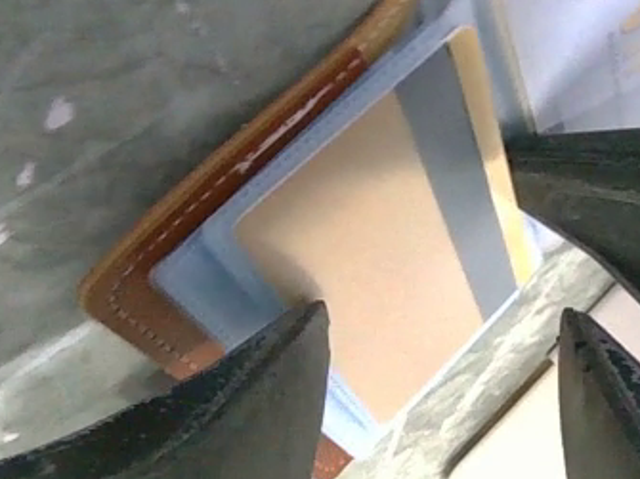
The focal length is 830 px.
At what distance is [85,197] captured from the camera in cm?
13.2

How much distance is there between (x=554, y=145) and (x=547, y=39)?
0.077ft

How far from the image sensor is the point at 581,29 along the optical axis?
15.6 centimetres

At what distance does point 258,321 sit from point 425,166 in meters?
0.04

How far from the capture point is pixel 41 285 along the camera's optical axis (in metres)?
0.14

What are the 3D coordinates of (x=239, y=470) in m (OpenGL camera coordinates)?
(-0.009, -0.026, -0.097)

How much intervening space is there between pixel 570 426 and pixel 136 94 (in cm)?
8.1

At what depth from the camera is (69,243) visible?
13.6 centimetres

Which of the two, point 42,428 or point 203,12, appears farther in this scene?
point 42,428

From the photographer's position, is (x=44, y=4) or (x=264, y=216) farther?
(x=264, y=216)

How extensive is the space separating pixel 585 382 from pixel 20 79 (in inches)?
3.31

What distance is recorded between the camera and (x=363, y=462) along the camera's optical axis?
0.785 feet

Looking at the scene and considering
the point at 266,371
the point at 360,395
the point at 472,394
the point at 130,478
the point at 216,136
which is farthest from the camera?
the point at 472,394

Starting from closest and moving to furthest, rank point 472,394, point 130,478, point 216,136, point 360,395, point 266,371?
point 130,478 → point 266,371 → point 216,136 → point 360,395 → point 472,394

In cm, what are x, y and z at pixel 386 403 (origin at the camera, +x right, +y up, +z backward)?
(1.6, -3.9, -19.5)

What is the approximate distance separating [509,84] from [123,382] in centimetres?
9.2

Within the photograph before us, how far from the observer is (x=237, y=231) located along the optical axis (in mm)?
139

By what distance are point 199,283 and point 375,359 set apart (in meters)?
0.05

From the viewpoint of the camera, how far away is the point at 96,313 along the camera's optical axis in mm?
143

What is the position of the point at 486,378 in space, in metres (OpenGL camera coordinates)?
(0.052, -0.044, -0.254)

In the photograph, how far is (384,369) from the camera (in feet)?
0.61

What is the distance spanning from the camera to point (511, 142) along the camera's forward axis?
0.17 metres

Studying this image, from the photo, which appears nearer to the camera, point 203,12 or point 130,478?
point 130,478
